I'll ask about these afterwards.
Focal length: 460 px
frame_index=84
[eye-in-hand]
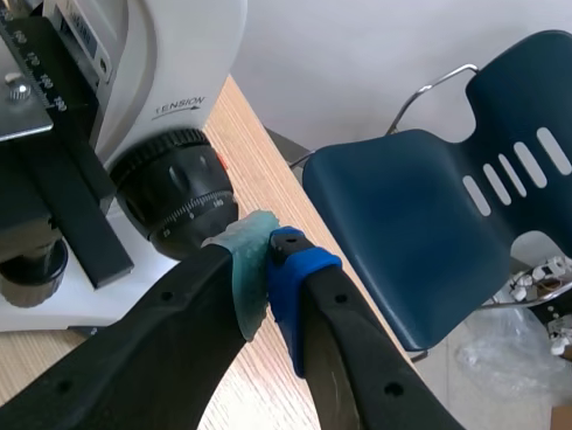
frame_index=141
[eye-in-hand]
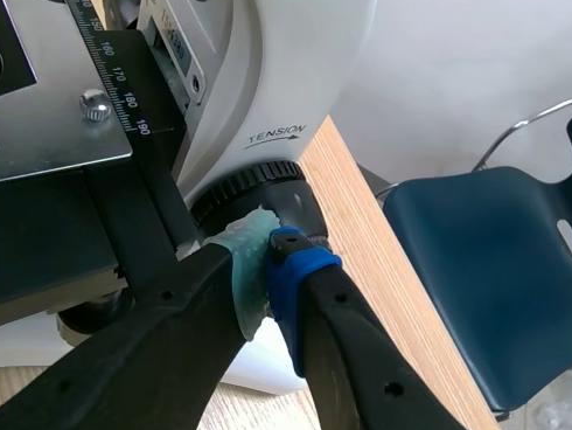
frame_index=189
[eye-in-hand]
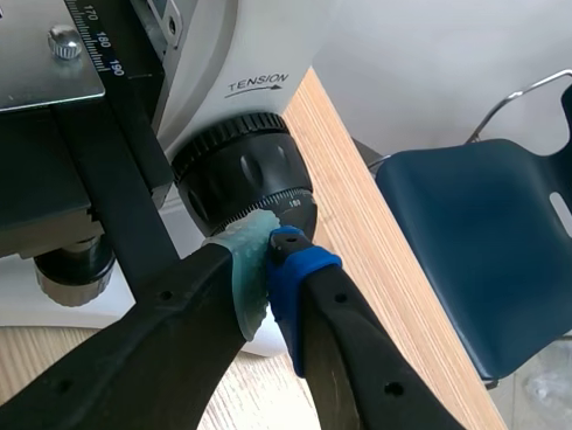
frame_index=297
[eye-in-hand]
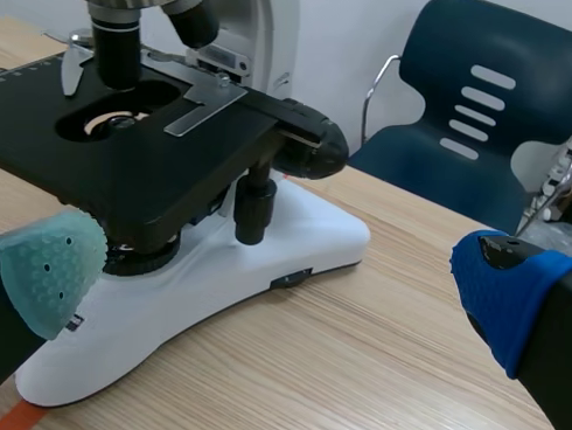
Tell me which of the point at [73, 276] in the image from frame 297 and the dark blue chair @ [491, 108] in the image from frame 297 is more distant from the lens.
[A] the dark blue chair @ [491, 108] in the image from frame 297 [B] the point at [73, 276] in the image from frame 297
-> A
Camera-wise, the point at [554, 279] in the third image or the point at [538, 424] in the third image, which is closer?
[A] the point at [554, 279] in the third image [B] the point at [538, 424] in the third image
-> A
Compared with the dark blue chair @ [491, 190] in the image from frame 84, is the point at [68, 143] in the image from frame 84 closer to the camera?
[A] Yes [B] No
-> A
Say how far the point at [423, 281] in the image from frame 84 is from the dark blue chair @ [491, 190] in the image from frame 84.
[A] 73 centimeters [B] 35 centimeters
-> B
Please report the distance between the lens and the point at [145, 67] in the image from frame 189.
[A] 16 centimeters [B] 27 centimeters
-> A
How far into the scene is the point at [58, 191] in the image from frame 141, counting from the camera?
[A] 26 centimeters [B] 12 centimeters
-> B
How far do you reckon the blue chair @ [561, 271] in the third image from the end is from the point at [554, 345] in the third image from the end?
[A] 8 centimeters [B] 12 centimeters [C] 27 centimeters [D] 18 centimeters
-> D
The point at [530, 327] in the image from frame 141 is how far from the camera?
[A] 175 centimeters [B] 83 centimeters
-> B
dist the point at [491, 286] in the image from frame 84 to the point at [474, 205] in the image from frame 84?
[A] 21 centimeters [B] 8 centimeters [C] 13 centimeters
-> A
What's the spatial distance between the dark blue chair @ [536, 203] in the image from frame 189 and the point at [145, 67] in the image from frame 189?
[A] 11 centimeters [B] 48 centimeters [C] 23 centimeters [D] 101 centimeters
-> D
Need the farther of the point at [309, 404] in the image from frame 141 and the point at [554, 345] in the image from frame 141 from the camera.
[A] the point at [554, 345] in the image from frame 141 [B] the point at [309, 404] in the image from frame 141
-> A
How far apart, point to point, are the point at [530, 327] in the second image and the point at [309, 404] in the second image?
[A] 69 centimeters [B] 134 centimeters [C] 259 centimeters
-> A
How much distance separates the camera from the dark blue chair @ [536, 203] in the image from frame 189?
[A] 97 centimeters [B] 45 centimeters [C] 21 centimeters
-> A
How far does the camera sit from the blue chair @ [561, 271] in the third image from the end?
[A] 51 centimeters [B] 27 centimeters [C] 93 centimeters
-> C
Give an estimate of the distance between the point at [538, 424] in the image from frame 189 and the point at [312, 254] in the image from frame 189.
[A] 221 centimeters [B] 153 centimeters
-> B
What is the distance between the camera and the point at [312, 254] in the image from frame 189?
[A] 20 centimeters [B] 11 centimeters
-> B
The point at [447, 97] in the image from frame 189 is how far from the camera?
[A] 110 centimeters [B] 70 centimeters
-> A
